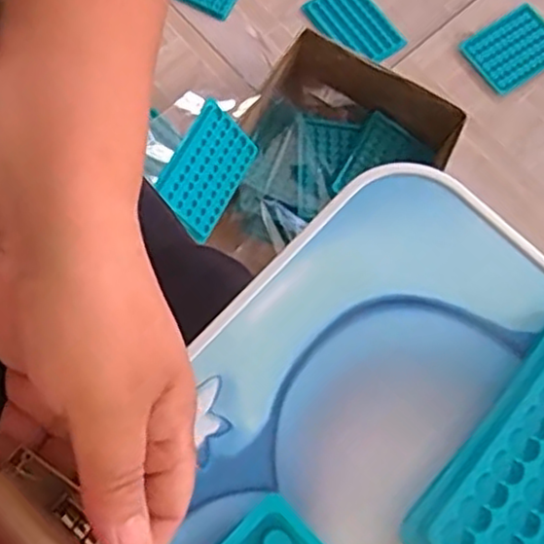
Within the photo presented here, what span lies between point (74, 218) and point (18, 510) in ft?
0.324

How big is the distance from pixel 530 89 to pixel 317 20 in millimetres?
316

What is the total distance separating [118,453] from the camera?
226mm

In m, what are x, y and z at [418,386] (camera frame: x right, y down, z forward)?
(0.066, 0.051, 0.330)

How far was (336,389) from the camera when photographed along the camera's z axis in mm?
324

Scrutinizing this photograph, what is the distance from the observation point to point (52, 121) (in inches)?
8.90

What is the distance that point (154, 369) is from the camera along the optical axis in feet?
0.767

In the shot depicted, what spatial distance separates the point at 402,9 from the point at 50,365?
0.902 m

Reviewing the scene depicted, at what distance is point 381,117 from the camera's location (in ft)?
2.838

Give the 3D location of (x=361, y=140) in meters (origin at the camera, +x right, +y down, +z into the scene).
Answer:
(0.110, -0.167, 0.868)

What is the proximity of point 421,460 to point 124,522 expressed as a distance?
5.72 inches

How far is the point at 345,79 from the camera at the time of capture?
2.749 ft

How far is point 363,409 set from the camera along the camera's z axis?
1.064 feet

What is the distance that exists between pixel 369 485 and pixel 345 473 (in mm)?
11

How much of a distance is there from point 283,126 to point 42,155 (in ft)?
2.107

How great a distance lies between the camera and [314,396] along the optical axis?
1.056 feet

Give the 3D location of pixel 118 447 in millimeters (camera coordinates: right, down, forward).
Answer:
(-50, 55, 226)

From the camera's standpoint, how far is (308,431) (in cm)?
31.7
